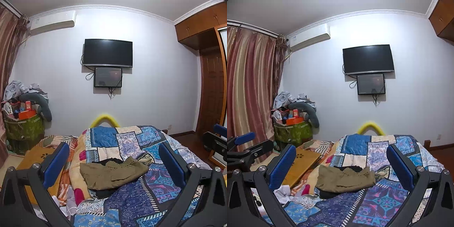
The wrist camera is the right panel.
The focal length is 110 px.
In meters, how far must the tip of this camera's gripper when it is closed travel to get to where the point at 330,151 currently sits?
0.830

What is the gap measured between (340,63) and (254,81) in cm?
145.5

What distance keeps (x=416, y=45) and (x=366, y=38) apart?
0.836 meters

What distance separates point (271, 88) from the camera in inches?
66.03

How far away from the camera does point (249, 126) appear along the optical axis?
1.169m

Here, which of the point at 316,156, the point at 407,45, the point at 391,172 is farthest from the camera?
the point at 407,45

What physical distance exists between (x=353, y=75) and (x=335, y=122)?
81.7 centimetres

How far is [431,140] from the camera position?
1288 millimetres

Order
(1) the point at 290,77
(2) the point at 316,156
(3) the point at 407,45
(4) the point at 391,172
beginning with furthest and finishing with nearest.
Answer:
(1) the point at 290,77 → (3) the point at 407,45 → (2) the point at 316,156 → (4) the point at 391,172

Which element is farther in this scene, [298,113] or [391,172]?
[298,113]

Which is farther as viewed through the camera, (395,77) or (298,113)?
(298,113)

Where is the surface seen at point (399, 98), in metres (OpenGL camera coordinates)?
(0.854, 0.218, -1.398)

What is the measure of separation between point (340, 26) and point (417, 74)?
1.509m

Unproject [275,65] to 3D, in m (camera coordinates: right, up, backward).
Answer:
(-1.280, 0.961, -1.698)

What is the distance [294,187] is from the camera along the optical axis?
0.509 metres

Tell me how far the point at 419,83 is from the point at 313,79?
1731 millimetres

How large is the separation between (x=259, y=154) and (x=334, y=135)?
5.596 ft

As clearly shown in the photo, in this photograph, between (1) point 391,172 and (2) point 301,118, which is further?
(2) point 301,118

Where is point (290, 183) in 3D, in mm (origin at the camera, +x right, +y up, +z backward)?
(-306, -422, -505)

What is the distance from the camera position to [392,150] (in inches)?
3.74

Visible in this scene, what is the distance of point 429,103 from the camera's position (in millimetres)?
1235

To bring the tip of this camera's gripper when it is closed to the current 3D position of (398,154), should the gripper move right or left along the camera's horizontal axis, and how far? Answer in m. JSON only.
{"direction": "right", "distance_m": 0.053}

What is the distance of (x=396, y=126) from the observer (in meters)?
1.470

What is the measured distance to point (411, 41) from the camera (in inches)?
45.20

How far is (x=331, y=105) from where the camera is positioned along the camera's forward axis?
1751 millimetres

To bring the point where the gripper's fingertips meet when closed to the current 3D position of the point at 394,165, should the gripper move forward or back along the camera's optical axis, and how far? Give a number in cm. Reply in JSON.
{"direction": "back", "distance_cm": 4.1}

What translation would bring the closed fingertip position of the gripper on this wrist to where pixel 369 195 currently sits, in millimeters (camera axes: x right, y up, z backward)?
(115, -296, -207)
